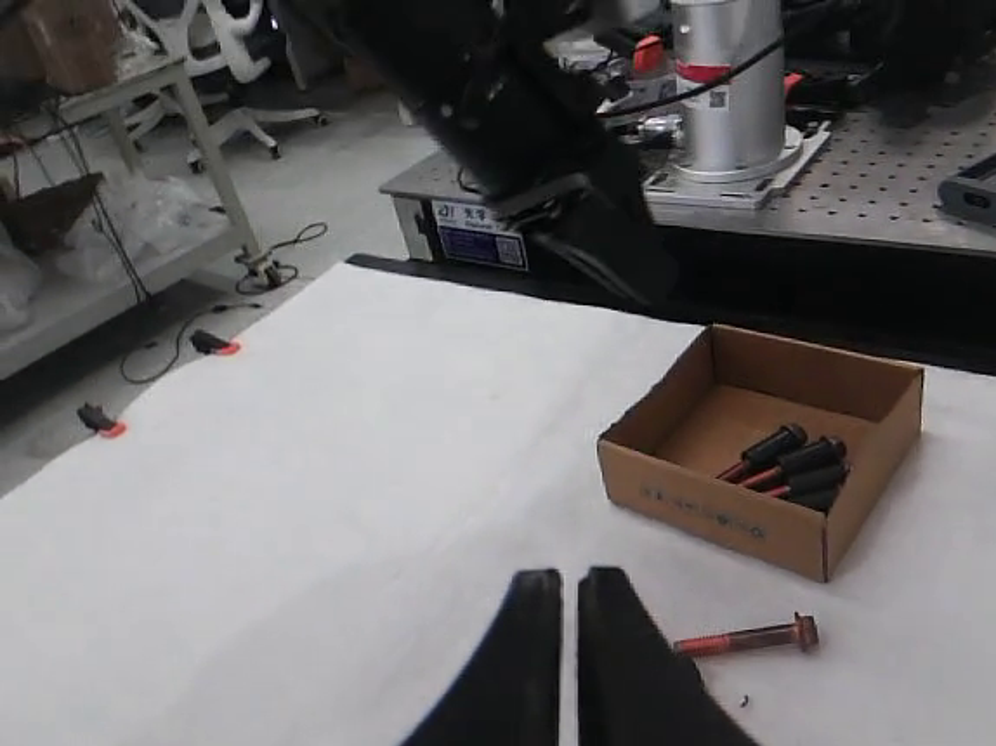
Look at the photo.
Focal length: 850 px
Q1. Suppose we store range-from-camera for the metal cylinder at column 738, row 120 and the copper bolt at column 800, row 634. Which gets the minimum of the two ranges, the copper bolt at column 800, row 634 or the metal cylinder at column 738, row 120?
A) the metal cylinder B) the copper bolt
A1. B) the copper bolt

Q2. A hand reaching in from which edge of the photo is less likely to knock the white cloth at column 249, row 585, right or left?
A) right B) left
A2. A) right

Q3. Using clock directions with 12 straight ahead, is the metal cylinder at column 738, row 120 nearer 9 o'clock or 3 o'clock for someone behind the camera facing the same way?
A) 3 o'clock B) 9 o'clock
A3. A) 3 o'clock

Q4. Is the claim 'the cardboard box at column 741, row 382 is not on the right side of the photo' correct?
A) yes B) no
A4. B) no

